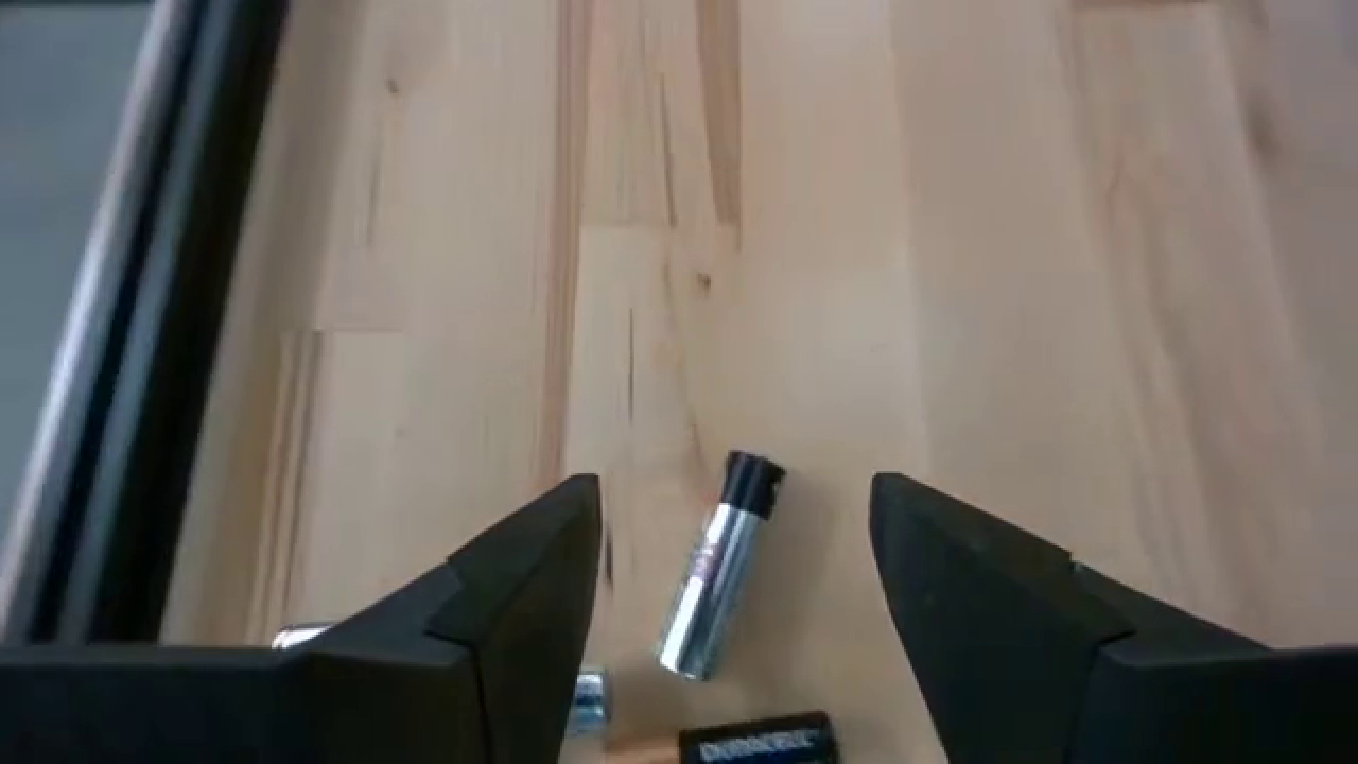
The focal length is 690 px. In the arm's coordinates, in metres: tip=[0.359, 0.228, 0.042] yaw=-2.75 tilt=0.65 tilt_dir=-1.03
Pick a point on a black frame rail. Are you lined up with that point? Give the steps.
Black frame rail: pixel (162, 319)
Spot straight below the gripper: (751, 528)
Error right in the image ≈ -0.134 m
Error up in the image ≈ 0.047 m
Image right, in the arm's axes = (cos(yaw), sin(yaw)) = (cos(-2.75), sin(-2.75)) = (-0.924, -0.382)
Image up, in the arm's axes = (-sin(yaw), cos(yaw)) = (0.382, -0.924)
Move = error right · image right + error up · image up = -0.134 · (-0.924, -0.382) + 0.047 · (0.382, -0.924) = (0.142, 0.008) m
Target = tip + move = (0.359, 0.228) + (0.142, 0.008) = (0.501, 0.236) m
Length of the move = √(0.142² + 0.008²) = 0.142 m
Lined up (within 0.02 m)? 0.142 ≥ 0.02, so no
